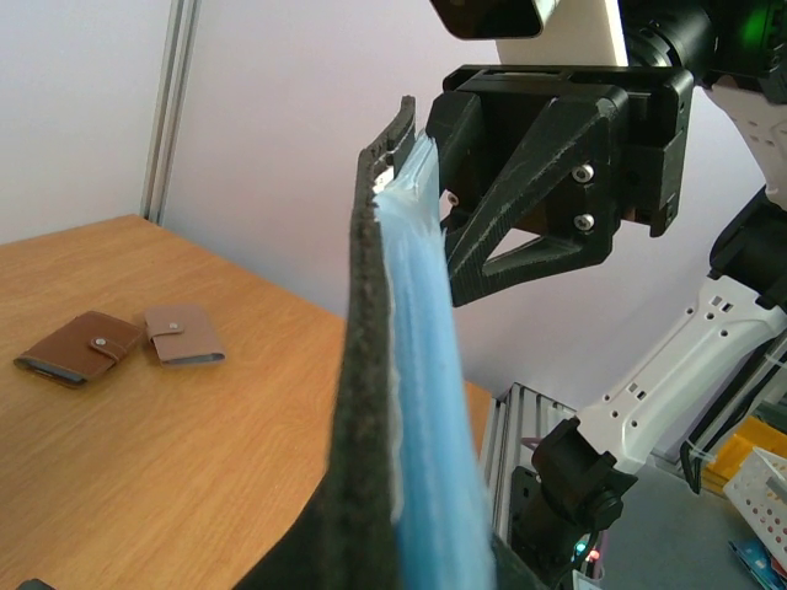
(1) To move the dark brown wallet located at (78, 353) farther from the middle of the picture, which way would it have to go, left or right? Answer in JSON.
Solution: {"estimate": "left"}
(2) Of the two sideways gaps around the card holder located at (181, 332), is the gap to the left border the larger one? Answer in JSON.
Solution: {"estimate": "no"}
